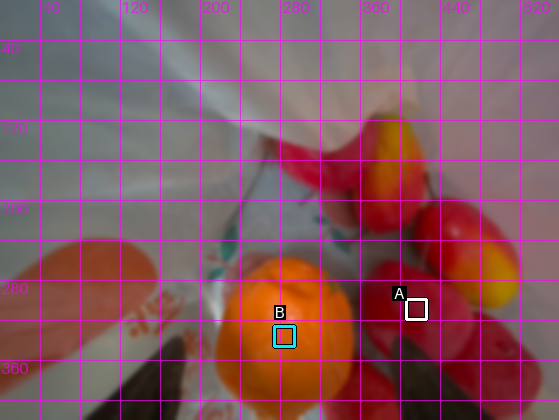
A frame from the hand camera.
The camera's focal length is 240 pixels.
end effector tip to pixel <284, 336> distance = 8 mm
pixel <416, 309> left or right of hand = Right
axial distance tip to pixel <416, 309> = 34 mm
